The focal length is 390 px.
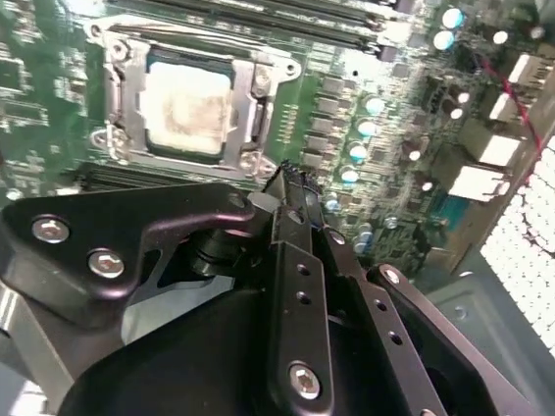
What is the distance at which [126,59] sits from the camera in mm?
181

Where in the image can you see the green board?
[12,86]

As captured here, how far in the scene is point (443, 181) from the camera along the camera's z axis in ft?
0.679

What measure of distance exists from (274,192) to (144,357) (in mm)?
96

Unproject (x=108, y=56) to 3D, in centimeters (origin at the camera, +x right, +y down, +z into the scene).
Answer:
(-8.0, -7.2, 18.1)

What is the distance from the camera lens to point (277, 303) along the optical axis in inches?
3.03

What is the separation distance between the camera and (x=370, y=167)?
0.728 ft

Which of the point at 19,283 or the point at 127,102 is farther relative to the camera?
the point at 127,102

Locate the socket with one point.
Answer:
[121,115]

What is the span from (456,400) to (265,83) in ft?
0.503

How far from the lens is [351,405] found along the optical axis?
70 millimetres

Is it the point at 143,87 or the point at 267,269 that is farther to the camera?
the point at 143,87

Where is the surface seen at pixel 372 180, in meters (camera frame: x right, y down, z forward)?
(0.054, -0.016, 0.226)

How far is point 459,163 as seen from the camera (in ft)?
0.645

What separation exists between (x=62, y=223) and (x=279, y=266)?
4.6 cm

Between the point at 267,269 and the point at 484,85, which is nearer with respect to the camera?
the point at 267,269

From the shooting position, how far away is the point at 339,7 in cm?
17.5

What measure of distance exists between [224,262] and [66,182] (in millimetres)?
157

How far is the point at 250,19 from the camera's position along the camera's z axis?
17.8 centimetres
